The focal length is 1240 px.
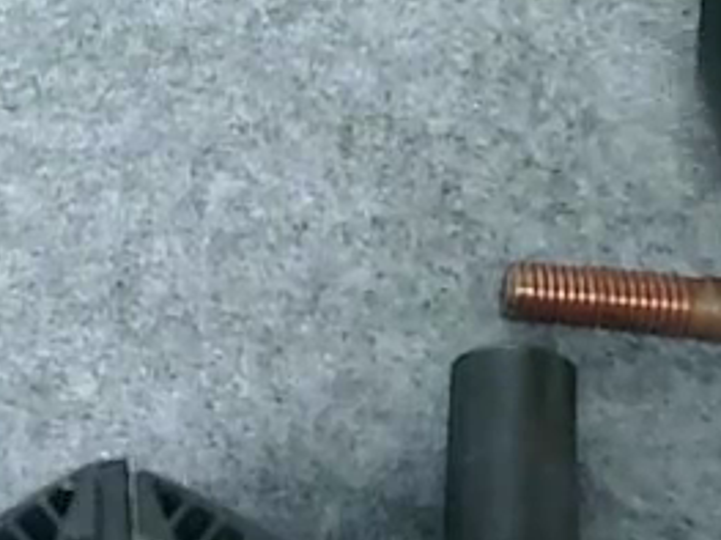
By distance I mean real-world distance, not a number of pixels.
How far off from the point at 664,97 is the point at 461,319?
0.146 feet

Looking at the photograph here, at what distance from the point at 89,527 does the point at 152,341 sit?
4.0 centimetres

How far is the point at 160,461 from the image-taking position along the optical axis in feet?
0.470

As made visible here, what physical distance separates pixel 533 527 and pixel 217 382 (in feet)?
0.129

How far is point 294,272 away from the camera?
0.509ft

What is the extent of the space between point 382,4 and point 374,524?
6.9cm

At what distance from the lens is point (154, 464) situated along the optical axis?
0.469ft

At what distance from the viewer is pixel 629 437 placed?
0.527ft

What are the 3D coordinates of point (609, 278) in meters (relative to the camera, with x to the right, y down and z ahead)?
(0.030, 0.001, 0.158)

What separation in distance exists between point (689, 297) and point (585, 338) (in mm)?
13

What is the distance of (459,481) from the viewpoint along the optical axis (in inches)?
5.64

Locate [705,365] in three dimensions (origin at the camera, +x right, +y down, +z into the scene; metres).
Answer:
(0.043, 0.012, 0.166)

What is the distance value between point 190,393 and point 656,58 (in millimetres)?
80

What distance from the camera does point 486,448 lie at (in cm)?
14.2

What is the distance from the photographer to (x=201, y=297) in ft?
0.496

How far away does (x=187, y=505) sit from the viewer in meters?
0.115

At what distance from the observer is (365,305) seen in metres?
0.156

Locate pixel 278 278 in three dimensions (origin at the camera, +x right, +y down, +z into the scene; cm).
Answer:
(-1.0, 0.1, 15.4)
